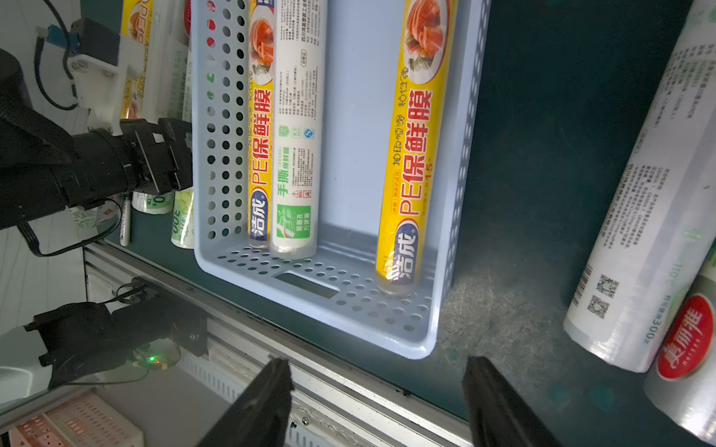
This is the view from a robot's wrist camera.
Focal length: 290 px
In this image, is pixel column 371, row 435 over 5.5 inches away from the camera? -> yes
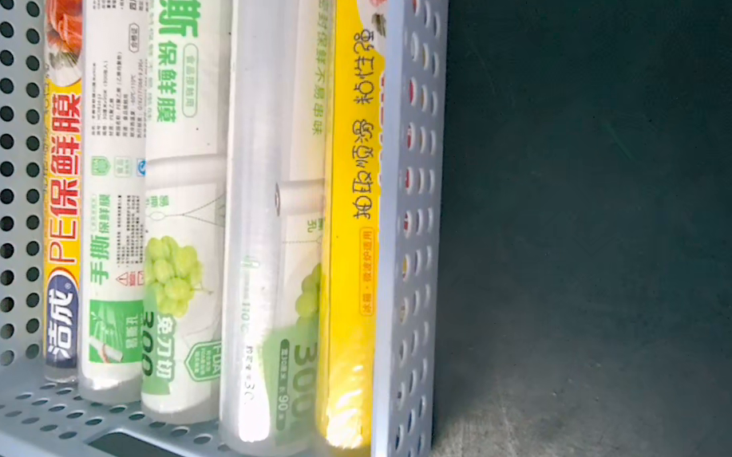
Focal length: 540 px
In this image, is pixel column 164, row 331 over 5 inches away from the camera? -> yes
